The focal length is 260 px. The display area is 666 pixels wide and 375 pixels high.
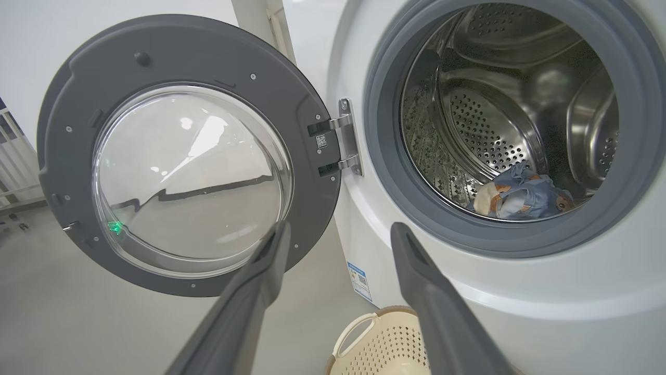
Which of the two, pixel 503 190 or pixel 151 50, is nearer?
pixel 151 50

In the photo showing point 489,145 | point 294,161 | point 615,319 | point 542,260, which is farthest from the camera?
point 489,145

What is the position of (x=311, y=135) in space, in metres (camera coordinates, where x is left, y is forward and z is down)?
(0.038, 0.411, -0.085)

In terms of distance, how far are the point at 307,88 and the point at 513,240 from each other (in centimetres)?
34.7

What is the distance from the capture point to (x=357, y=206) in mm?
497

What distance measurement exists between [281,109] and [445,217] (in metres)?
0.31

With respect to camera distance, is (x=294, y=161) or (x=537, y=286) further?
(x=294, y=161)

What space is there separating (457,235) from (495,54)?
0.38 metres

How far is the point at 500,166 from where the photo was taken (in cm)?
57.0

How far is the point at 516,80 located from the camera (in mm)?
490

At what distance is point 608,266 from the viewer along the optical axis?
24.4cm

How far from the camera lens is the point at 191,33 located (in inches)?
12.73

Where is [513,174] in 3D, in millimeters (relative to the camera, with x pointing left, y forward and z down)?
(-308, 433, -22)

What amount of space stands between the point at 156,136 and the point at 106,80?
0.305 feet

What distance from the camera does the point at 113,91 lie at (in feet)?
1.06

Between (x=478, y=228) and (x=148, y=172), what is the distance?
1.586ft

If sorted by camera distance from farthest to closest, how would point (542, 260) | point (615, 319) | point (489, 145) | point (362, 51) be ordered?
point (489, 145)
point (362, 51)
point (542, 260)
point (615, 319)

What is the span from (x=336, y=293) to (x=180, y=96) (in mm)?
606

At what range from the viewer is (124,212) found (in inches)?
14.12

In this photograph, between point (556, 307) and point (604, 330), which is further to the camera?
point (556, 307)

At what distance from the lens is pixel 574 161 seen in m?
0.48

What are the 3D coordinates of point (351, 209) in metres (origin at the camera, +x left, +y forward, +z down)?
(-0.035, 0.518, 0.045)

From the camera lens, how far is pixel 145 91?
0.33 m
